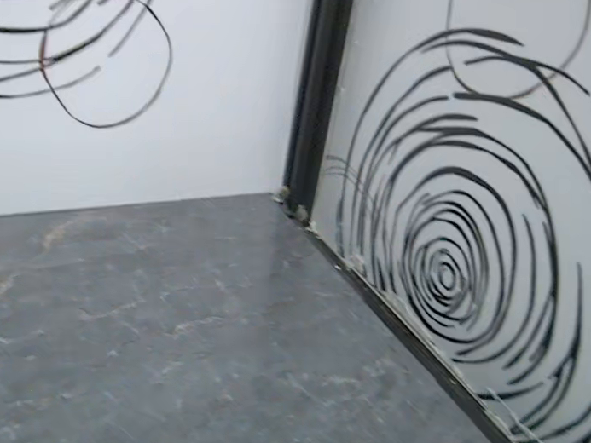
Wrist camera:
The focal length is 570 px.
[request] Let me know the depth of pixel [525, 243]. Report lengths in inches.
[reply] 16.6 in
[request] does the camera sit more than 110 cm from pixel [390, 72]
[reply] no
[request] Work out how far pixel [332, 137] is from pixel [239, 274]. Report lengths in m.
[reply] 0.213 m
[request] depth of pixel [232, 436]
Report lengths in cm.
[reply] 32.9 cm
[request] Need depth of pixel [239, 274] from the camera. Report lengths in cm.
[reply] 47.2 cm
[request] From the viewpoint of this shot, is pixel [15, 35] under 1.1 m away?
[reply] yes
